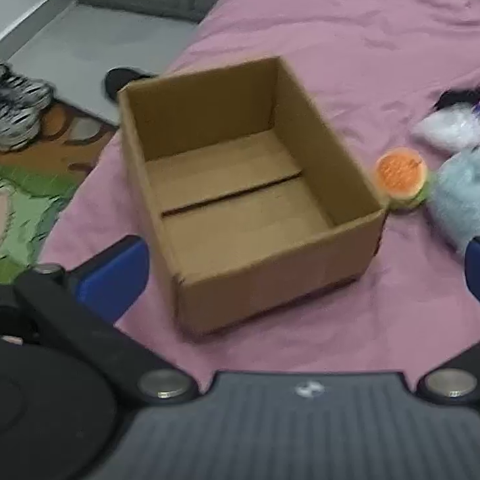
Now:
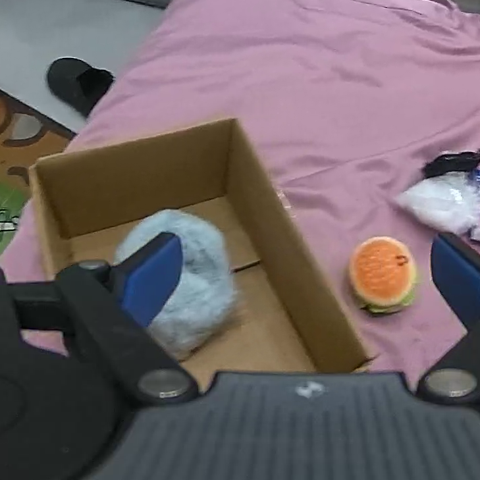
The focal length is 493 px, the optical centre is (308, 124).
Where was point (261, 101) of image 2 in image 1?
[298, 63]
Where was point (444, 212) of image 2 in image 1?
[450, 131]
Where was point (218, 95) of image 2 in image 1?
hidden
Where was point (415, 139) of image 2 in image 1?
[428, 86]
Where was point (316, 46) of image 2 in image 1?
[343, 22]
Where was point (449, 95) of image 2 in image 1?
[457, 55]
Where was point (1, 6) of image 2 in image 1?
[55, 28]
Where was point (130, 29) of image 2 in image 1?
[178, 43]
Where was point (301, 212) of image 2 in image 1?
hidden
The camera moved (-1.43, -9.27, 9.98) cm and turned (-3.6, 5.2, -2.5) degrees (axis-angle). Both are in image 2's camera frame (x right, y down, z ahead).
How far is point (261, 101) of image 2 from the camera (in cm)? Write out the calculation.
In image 1: (298, 63)
Lens distortion: small
Without the rotation = (298, 63) rotated by (3.6, -5.2, 2.5) degrees = (256, 29)
Shift in y = 29 - 101 = -72 px
Pixels from centre = 29 - 124 = -95 px
Depth = (focal length * move down - pixels from centre * move ahead) / shift = (493 * (-9.27) - (-95) * 9.98) / (-72) = (-4570.11 - (-948.1)) / (-72) = -3622.01 / (-72) = 50.3 cm
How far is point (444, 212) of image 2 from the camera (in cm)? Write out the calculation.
In image 1: (450, 131)
Lens distortion: too large to triangulate
Depth by eye: about 40.2 cm
